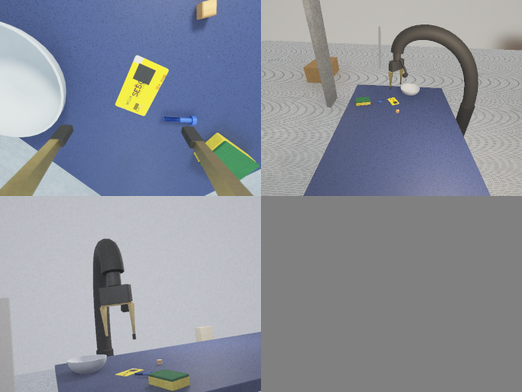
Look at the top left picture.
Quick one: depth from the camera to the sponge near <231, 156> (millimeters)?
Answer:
230 mm
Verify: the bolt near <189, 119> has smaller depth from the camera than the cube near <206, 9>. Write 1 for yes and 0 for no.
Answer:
0
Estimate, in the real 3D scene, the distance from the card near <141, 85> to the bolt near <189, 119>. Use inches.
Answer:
3.9 in
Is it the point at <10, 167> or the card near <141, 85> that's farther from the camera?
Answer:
the point at <10, 167>
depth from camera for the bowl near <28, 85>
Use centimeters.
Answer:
20.2 cm
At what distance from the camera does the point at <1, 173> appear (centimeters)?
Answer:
129.6 cm
